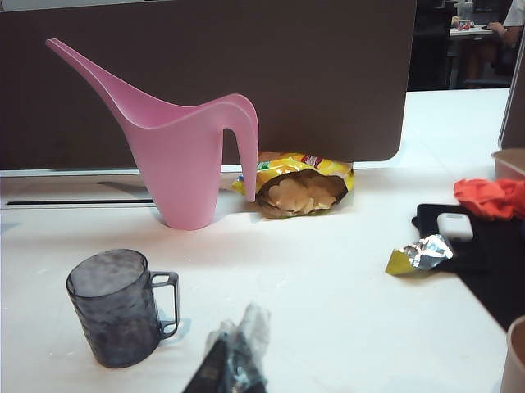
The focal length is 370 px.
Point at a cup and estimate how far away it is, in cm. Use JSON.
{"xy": [121, 306], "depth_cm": 35.8}
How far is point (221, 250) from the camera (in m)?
0.566
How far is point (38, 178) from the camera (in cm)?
86.7
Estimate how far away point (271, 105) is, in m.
0.749
